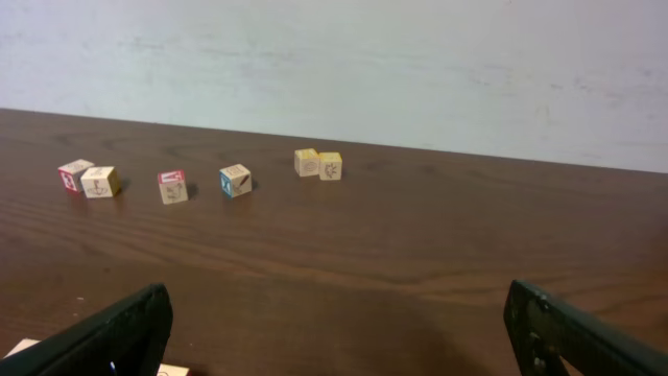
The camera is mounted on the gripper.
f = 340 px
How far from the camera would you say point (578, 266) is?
353 mm
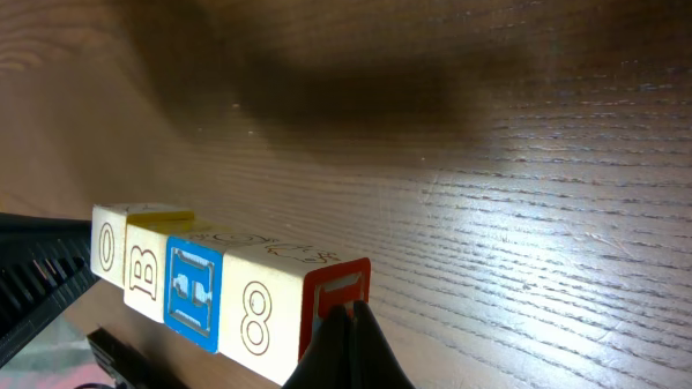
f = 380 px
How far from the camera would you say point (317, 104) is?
179 mm
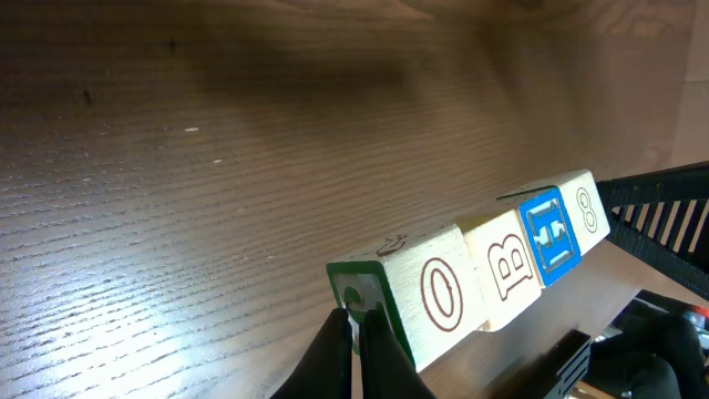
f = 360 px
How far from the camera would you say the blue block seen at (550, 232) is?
125 mm
